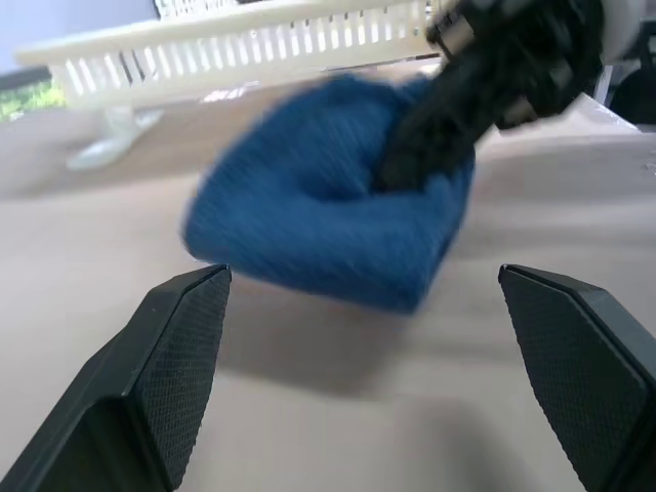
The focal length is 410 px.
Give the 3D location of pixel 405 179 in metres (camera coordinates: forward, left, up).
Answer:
(0.138, -0.025, 0.023)

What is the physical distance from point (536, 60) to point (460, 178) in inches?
1.93

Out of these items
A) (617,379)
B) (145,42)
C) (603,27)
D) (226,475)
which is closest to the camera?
(617,379)

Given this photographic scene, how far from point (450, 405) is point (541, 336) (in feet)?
0.118

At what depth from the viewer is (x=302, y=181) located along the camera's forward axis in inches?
5.07

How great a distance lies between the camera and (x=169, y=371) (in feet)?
0.220

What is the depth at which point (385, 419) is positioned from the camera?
10.5cm

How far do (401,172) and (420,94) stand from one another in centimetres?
3.0

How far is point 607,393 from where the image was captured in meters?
0.063

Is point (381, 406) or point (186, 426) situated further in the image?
point (381, 406)

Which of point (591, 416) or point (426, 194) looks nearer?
point (591, 416)

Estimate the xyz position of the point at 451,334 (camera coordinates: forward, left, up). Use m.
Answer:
(0.124, -0.037, -0.027)

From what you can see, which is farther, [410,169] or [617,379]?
[410,169]

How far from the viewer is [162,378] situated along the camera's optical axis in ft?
0.211

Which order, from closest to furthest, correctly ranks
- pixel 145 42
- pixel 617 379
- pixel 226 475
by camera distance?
pixel 617 379 < pixel 226 475 < pixel 145 42

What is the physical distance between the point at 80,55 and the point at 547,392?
1.054 feet

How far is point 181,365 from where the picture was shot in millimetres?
71

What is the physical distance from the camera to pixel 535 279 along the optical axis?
0.282ft

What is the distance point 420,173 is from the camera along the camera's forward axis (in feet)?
0.455

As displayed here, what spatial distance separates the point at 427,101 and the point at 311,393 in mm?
103

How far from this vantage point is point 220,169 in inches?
4.96

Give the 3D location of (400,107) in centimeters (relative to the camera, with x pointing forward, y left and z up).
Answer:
(14.2, -2.4, 5.0)

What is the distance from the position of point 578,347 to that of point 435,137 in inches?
3.51
